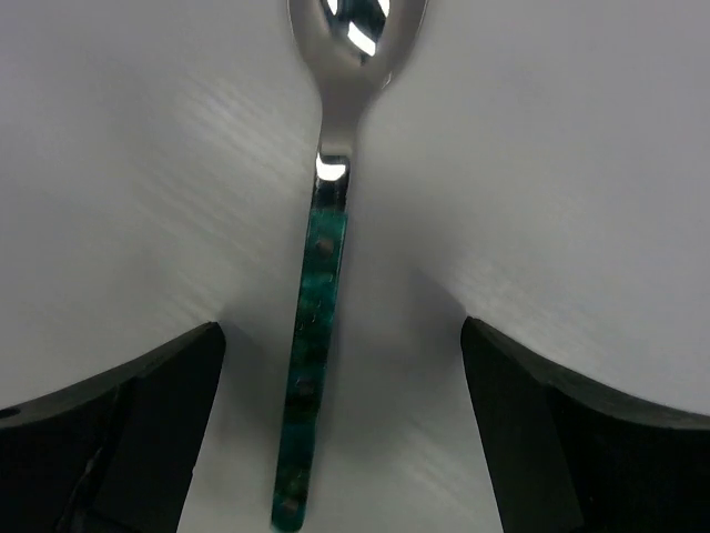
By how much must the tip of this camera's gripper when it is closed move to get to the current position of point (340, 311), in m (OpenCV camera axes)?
(-0.001, -0.004, 0.007)

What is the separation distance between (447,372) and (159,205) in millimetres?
118

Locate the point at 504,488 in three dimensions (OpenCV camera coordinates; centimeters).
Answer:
(3.6, 5.4, 10.7)

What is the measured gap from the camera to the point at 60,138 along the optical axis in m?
0.146

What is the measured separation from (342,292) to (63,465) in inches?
3.89

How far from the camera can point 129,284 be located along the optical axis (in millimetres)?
153

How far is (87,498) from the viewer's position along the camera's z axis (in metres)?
0.074

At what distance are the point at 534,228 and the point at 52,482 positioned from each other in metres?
0.147

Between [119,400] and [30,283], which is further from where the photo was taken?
[30,283]

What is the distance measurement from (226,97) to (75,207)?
6.4 cm

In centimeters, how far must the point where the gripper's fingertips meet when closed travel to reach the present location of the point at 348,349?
1.3

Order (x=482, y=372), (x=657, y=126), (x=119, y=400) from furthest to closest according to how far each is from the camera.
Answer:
(x=657, y=126), (x=482, y=372), (x=119, y=400)

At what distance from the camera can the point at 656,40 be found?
14.6cm

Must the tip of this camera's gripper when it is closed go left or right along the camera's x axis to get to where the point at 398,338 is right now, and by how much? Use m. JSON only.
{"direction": "right", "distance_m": 0.020}

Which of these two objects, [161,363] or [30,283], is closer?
[161,363]

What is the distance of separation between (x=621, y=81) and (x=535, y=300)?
80 mm

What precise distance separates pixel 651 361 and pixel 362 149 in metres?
0.132

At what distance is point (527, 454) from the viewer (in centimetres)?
9.2

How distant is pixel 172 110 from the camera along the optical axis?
146mm

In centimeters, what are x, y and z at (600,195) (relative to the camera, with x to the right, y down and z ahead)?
(8.5, -2.6, 15.2)

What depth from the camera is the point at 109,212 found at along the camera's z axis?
0.150 m

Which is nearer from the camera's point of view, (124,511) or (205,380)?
(124,511)

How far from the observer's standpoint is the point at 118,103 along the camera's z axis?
14.5cm

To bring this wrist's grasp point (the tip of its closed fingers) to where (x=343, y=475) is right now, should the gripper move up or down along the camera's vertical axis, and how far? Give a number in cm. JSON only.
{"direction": "down", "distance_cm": 5.8}

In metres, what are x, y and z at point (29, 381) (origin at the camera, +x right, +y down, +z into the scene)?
(-0.119, 0.040, 0.157)

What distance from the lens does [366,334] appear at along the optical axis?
0.517 feet

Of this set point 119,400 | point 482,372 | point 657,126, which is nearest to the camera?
point 119,400
